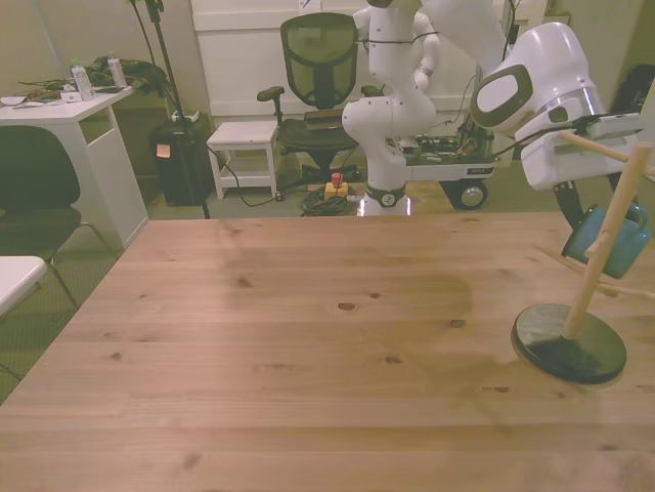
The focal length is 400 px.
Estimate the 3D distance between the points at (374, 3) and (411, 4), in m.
0.087
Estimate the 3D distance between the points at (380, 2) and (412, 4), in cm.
8.0
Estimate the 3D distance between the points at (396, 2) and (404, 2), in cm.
1.9
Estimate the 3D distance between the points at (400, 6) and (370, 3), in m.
0.068
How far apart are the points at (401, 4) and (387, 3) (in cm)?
3.7
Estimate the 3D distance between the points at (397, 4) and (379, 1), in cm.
4.7
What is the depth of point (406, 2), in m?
0.858
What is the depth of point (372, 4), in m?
0.859
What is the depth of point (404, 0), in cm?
85.0
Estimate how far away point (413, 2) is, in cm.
86.3
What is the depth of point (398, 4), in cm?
86.1
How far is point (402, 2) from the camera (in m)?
0.856
